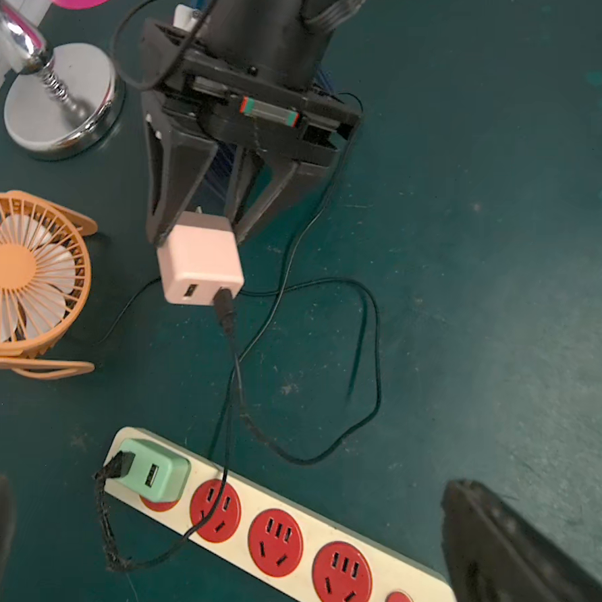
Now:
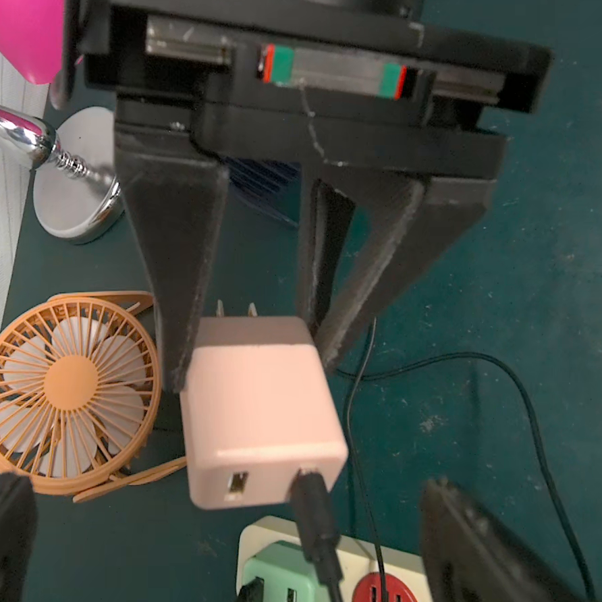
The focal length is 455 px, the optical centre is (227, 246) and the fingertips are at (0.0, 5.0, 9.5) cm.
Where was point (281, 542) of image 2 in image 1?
[152, 442]
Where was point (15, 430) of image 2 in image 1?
out of view
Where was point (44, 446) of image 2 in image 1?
out of view
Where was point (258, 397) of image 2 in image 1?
[205, 251]
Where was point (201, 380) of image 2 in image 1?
[177, 239]
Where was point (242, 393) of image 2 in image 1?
[197, 248]
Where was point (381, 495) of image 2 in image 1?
[239, 431]
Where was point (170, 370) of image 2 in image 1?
[160, 234]
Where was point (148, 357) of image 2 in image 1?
[82, 270]
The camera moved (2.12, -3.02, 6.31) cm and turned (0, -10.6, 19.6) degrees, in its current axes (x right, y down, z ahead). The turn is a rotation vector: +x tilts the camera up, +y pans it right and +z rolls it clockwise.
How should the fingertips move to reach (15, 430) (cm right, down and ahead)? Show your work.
Match in image 1: out of view, so can't triangulate
Estimated depth ≈ 30.3 cm
Right of the camera ≈ -14.2 cm
Down from the camera ≈ 11.5 cm
Offset = (right, down, depth) − fingertips = (-14.2, 11.5, 30.3) − (0.0, 5.0, 9.5) = (-14.2, 6.5, 20.8) cm
Would the fingertips close on that exact spot? no
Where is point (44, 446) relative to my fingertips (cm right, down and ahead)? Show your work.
Match in image 1: out of view, so can't triangulate
Estimated depth ≈ 30.2 cm
Right of the camera ≈ -12.2 cm
Down from the camera ≈ 12.5 cm
Offset = (right, down, depth) − fingertips = (-12.2, 12.5, 30.2) − (0.0, 5.0, 9.5) = (-12.2, 7.5, 20.7) cm
Would the fingertips close on that exact spot? no
